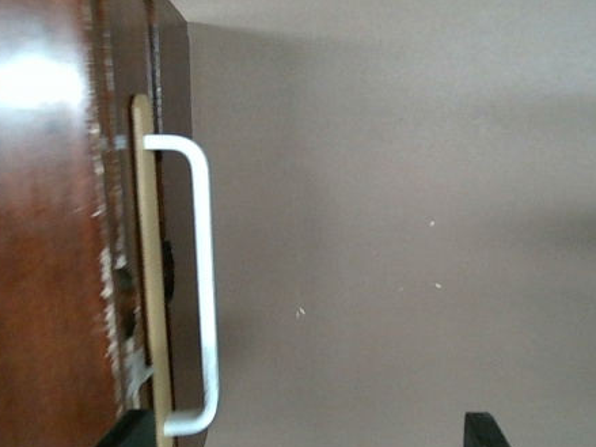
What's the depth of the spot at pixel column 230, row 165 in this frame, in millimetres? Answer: 439 mm
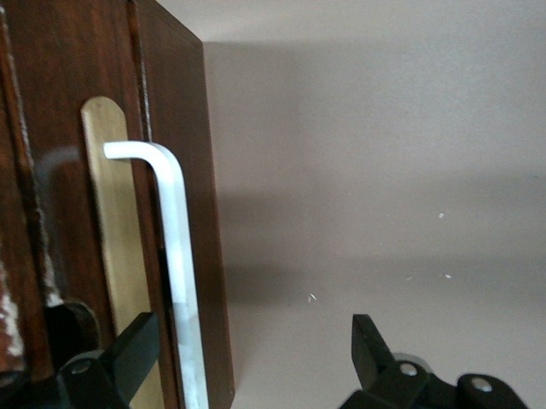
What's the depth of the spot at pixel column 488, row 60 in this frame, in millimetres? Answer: 255 mm
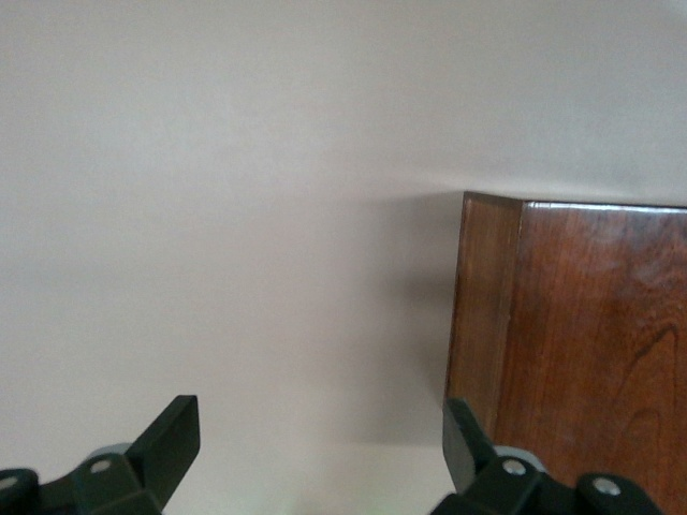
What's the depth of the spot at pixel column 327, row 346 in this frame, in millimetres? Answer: 637 mm
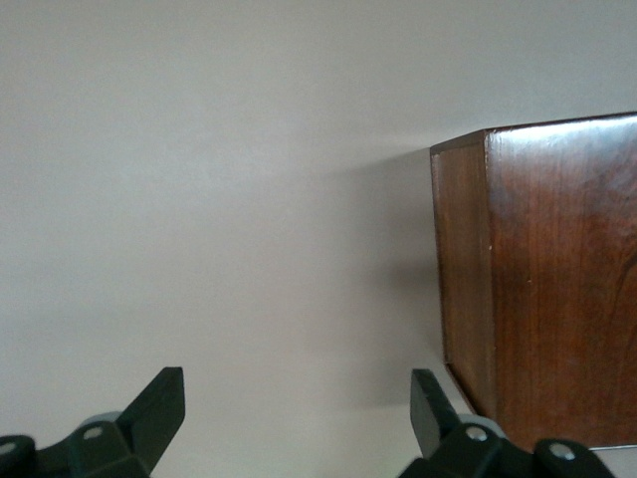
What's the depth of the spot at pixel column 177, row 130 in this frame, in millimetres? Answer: 576 mm
